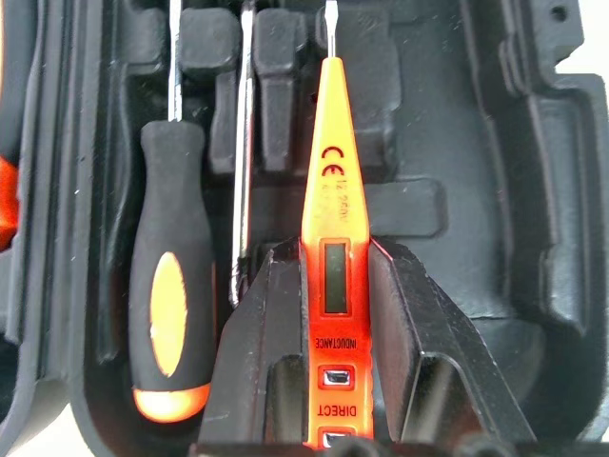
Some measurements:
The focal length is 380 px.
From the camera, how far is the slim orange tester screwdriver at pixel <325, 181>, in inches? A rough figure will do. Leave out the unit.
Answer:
4
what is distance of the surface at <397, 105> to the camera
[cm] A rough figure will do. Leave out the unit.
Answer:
10
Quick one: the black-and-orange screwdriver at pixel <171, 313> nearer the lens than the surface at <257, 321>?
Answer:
no
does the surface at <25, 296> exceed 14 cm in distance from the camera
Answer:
no
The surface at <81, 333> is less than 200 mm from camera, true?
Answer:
yes
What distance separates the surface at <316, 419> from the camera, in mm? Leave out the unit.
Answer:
90
